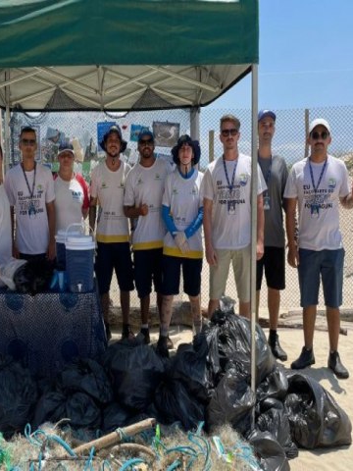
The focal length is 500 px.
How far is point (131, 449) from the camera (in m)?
2.836
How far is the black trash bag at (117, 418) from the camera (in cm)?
336.5
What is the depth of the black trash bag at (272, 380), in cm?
363.3
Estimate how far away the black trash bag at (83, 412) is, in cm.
334.2
